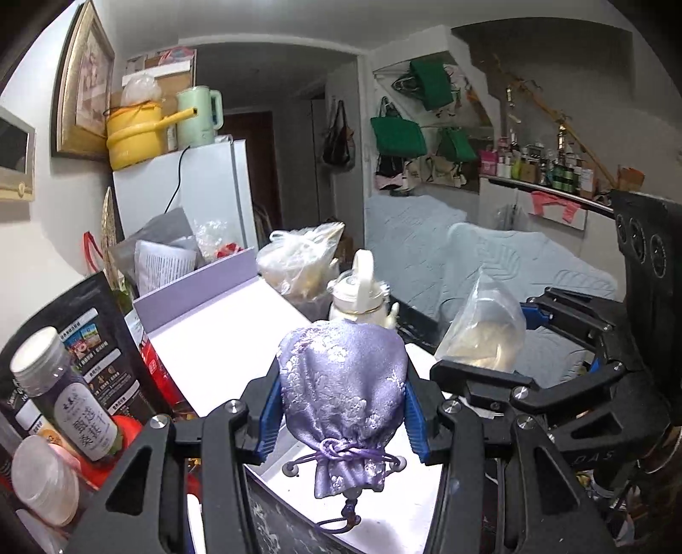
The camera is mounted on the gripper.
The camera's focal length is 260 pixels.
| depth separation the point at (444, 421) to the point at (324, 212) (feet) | 9.7 |
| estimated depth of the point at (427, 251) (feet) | 2.7 |
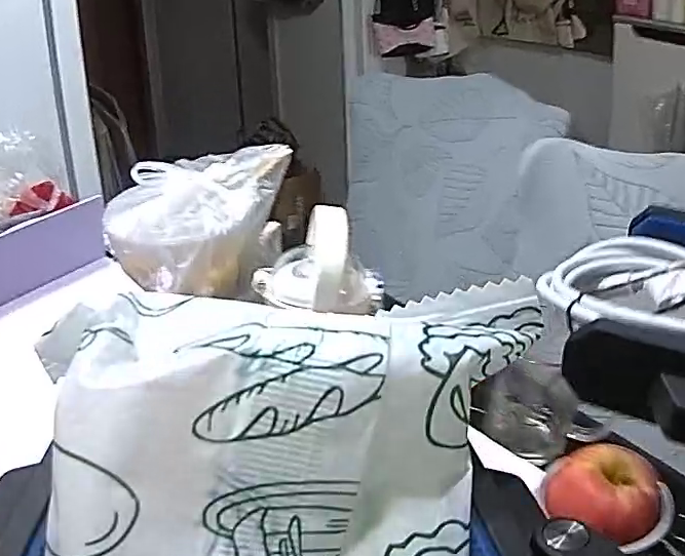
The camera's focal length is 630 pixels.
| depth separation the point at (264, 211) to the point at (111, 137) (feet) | 1.9 |
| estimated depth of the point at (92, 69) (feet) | 11.4 |
